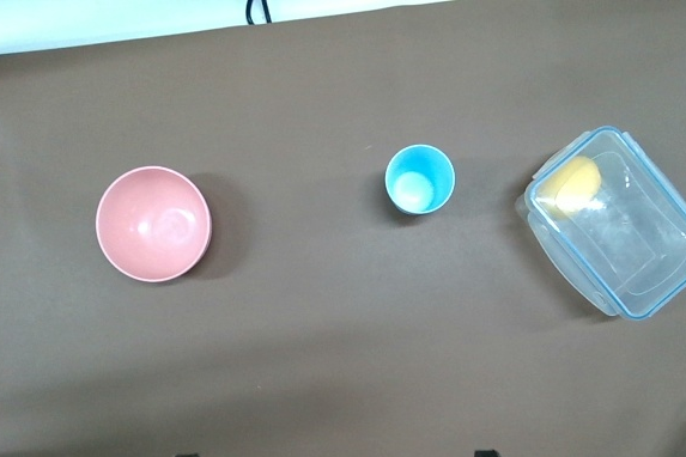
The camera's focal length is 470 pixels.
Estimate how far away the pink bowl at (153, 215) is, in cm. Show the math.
Actual span ~ 13.1 cm
Opposite edges: (112, 184), (193, 265)
Apparent span = sqrt((193 - 112)**2 + (265 - 184)**2) = 115 px
Depth = focal length * actual span / apparent span = 470 * 13.1 / 115 = 53.5 cm
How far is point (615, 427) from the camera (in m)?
0.60
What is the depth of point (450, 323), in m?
0.59
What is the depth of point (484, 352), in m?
0.59
